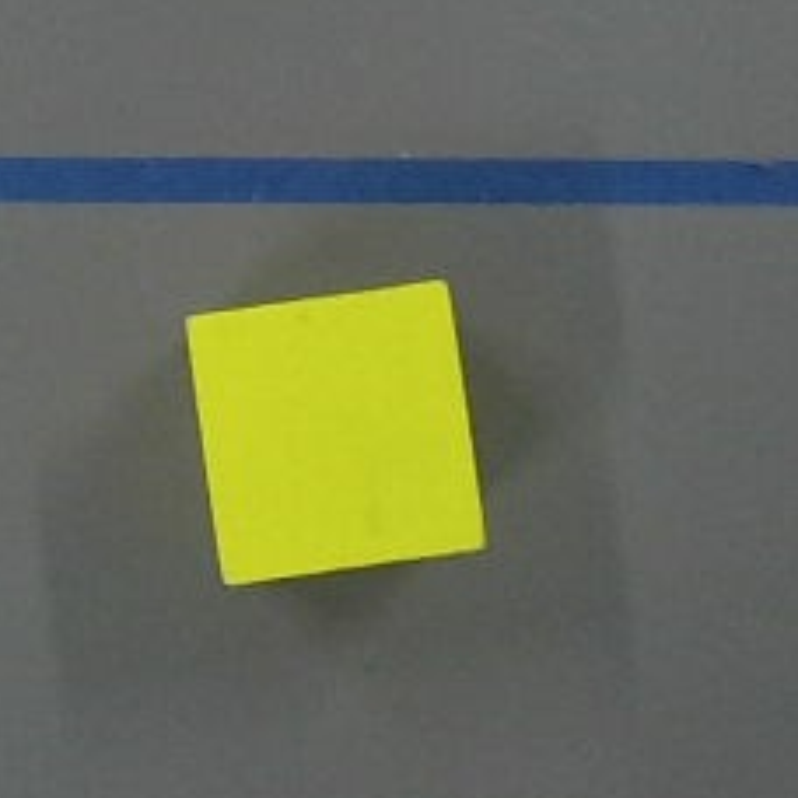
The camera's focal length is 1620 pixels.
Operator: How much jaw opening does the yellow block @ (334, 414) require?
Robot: Close to 4.9 cm.
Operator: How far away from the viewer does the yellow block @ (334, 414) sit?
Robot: I'd say 30.6 cm.
